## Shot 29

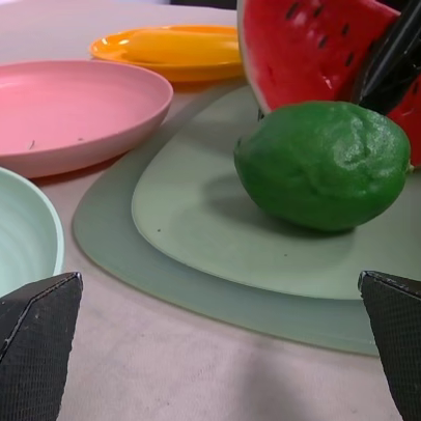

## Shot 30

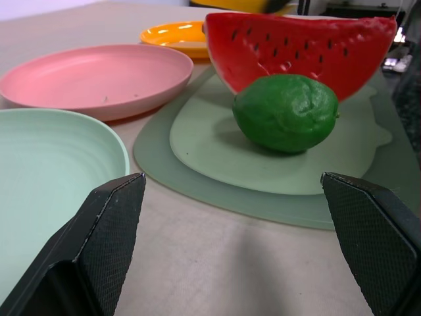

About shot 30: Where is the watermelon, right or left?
right
